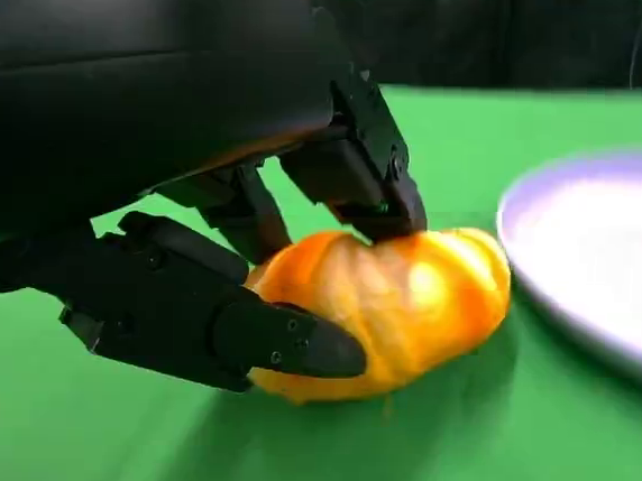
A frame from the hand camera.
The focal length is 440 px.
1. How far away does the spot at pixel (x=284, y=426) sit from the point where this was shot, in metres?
Approximately 0.17 metres.
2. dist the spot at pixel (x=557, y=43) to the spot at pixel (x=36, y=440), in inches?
Approximately 38 inches.
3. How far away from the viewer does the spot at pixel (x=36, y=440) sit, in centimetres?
Approximately 18 centimetres.
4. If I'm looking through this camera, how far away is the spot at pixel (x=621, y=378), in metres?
Approximately 0.16 metres.
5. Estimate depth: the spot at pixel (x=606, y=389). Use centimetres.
Approximately 16 centimetres.
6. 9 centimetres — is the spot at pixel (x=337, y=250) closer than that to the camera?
No.
